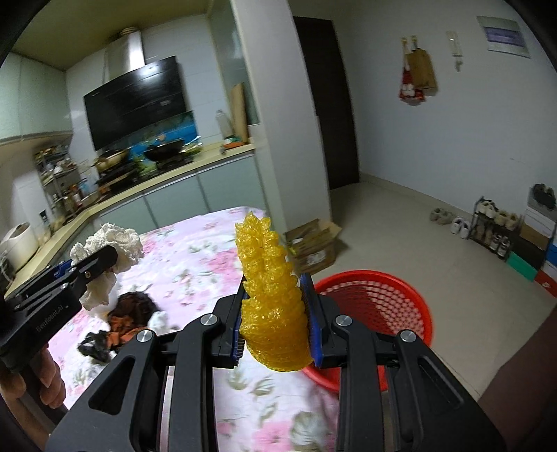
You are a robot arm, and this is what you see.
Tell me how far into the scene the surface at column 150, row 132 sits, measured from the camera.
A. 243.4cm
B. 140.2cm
B.
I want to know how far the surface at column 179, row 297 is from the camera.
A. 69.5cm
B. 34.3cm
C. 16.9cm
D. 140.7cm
B.
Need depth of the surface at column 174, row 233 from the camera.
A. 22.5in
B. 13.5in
A.
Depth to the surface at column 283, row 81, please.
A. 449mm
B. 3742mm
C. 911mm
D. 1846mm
C.
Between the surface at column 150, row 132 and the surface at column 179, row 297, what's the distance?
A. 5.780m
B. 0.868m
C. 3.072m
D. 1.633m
D.
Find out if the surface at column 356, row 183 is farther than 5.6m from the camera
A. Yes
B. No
B.
